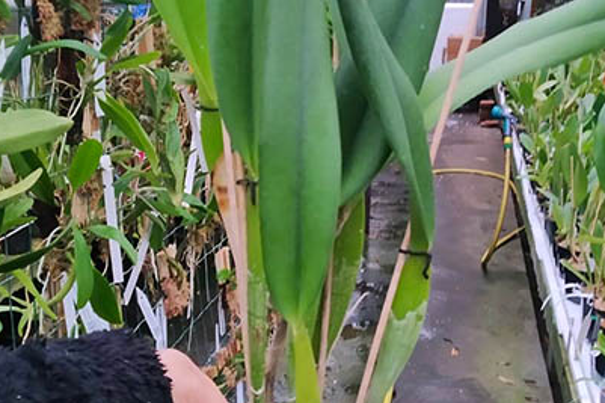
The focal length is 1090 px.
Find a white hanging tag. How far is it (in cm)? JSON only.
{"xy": [112, 219], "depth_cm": 111.5}
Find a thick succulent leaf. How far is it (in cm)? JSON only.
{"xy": [296, 110], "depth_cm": 70.3}
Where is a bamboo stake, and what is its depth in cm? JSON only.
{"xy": [405, 237], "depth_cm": 78.9}
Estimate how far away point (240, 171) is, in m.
0.775
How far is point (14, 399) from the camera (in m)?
0.721
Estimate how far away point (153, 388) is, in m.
0.778
